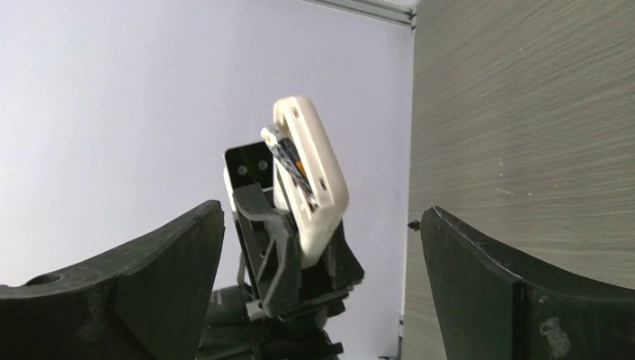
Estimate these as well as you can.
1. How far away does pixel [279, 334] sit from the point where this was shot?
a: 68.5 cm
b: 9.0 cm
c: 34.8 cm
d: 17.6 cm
c
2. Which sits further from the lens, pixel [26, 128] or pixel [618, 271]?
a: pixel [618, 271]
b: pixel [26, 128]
b
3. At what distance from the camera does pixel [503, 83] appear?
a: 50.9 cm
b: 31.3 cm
a
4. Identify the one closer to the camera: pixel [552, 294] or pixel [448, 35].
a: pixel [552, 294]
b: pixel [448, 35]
a
